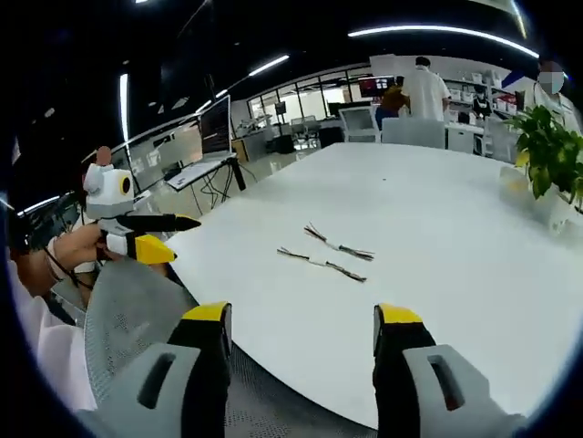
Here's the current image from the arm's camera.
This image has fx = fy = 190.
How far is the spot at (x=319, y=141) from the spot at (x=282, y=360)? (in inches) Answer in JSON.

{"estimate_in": 207.5}

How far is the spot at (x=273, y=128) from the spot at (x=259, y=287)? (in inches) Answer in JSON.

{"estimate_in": 233.8}

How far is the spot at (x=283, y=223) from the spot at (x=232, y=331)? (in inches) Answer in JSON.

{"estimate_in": 11.4}

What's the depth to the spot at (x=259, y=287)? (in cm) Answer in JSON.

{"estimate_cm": 31.0}

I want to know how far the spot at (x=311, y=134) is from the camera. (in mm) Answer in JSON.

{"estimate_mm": 5239}

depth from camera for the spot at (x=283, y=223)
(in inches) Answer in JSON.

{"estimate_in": 18.7}

